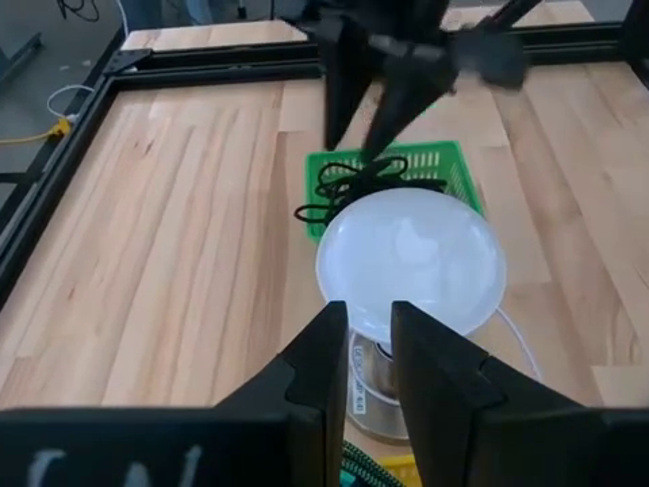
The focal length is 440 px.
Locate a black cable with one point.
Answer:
(353, 183)

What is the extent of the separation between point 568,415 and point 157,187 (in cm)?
52.7

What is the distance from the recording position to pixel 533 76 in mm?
590

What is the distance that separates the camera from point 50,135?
2058 millimetres

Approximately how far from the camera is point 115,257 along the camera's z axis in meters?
0.452

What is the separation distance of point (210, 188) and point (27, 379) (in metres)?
0.253

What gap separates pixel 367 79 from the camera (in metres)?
0.331

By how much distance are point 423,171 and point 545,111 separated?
0.214 m

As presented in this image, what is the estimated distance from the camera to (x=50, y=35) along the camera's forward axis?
2.719 metres

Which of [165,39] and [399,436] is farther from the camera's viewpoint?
[165,39]

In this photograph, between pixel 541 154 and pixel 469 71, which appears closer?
pixel 469 71

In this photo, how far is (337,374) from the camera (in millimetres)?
73

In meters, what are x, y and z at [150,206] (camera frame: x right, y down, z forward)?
(-0.195, -0.042, 0.495)

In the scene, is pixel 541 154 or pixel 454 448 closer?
pixel 454 448

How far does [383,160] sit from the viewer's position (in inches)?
16.30

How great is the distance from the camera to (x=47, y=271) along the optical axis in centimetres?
44.9

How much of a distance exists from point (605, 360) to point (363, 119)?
377 millimetres

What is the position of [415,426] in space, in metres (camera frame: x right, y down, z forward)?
(0.018, 0.036, 0.086)
